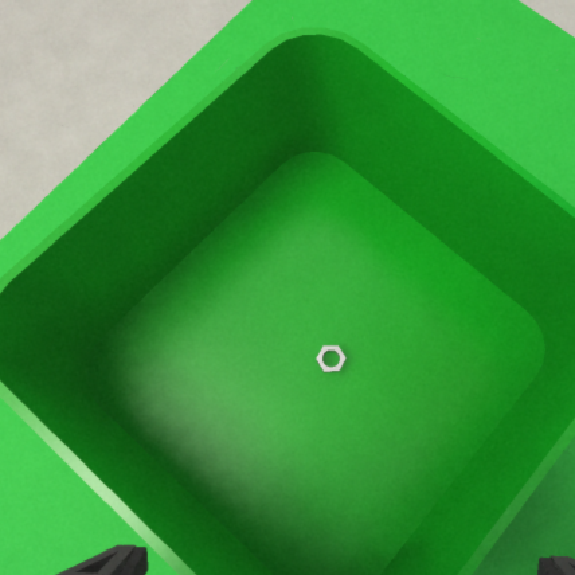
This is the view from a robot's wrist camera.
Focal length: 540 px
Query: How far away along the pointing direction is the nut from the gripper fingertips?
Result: around 4.4 in
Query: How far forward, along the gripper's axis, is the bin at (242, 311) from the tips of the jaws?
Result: around 4.9 in
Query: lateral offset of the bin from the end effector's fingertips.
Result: 1.6 in left
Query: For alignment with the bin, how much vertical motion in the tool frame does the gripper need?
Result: 0.8 in up
